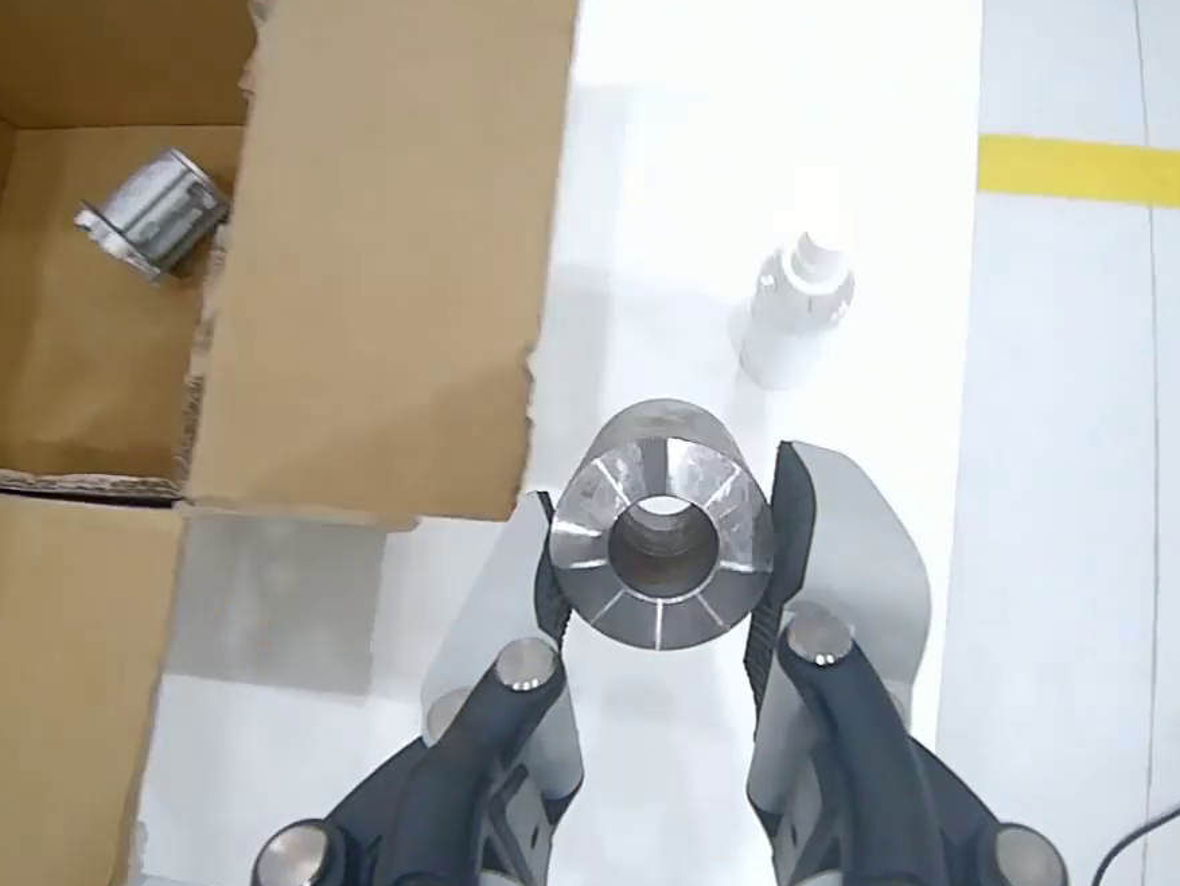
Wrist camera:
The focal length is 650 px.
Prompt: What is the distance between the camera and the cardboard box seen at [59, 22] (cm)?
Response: Around 29.1 cm.

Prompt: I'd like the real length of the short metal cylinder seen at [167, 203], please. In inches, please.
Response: Around 2.4 in.

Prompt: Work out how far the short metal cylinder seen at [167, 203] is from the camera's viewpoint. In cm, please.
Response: Around 32.4 cm.

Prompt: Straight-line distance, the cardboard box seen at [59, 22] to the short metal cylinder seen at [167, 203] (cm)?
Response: Around 9.9 cm.

